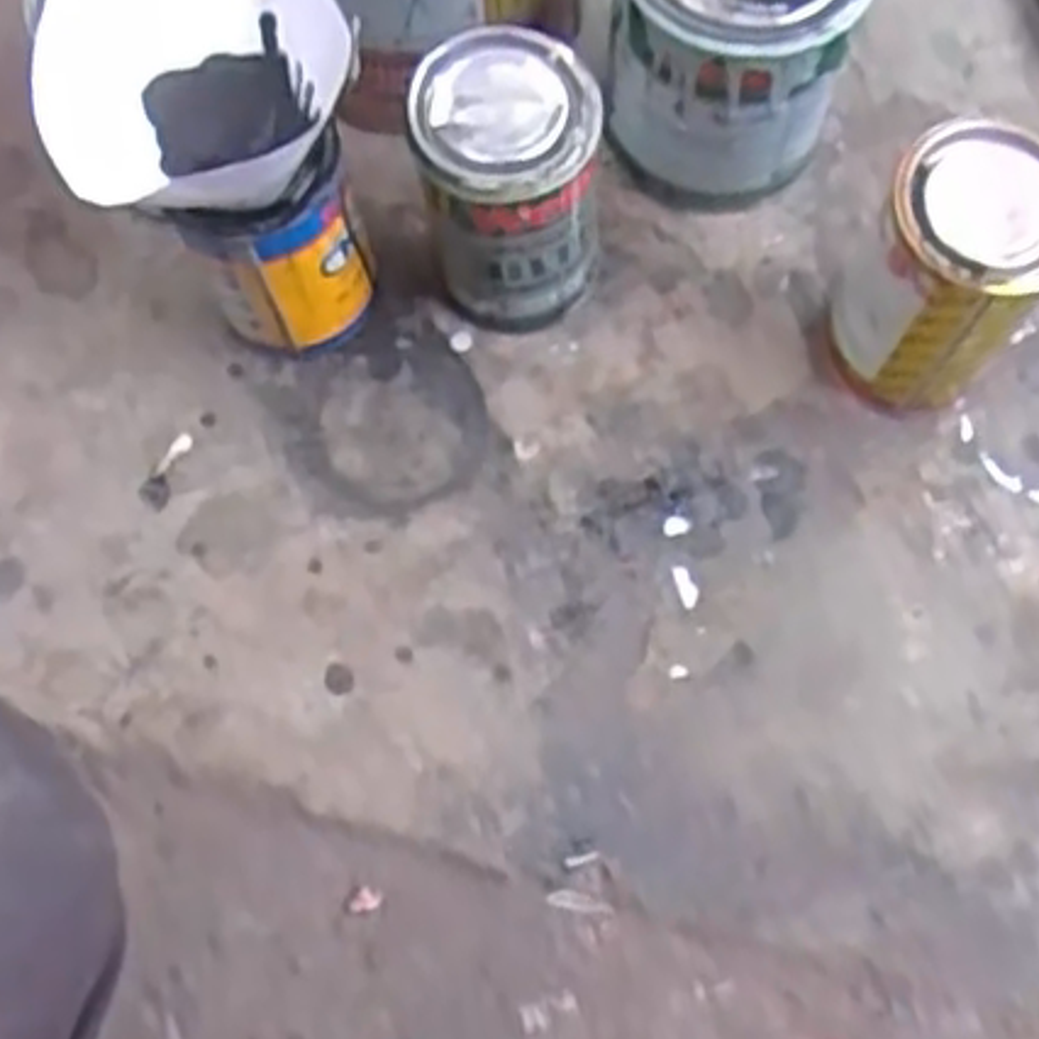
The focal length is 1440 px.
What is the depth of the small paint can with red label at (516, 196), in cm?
59.8
